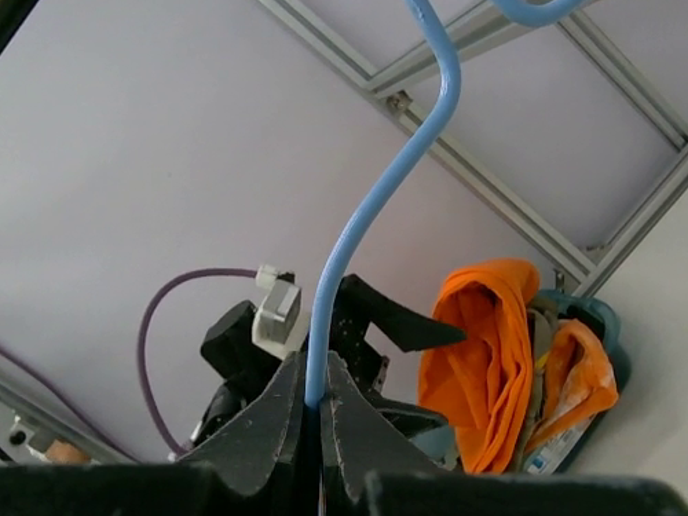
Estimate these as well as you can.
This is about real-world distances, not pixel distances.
Can you measure the spot at x=123, y=32 to the spot at x=106, y=90?
around 0.083 metres
Let me know the depth of the spot at x=613, y=216.
around 0.938 metres
In this picture, how far from the camera is the spot at x=500, y=380?
around 0.625 metres
Length of the straight line joining the spot at x=76, y=92 and the spot at x=500, y=380?
around 0.695 metres
Tell me which of the spot at x=482, y=15 and the spot at x=76, y=92 sits nearer to the lens.
the spot at x=482, y=15
Estimate how far from the lens the spot at x=123, y=32 is.
around 0.762 metres
camera to the spot at x=69, y=450 distance pls
around 0.816 metres
